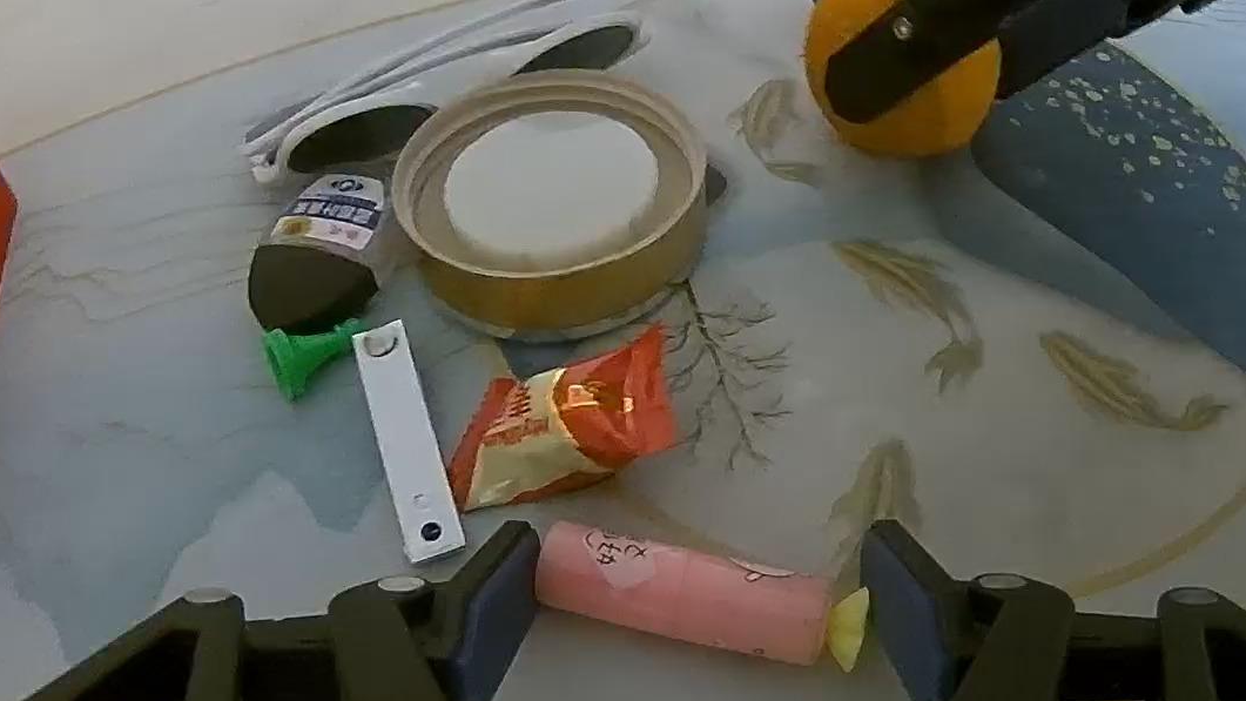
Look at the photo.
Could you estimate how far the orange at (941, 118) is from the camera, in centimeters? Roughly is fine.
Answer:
21 cm
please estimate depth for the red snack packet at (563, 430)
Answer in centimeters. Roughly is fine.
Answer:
16 cm
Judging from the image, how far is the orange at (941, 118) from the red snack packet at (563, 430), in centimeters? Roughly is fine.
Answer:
13 cm
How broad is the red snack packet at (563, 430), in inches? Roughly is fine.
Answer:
1 in
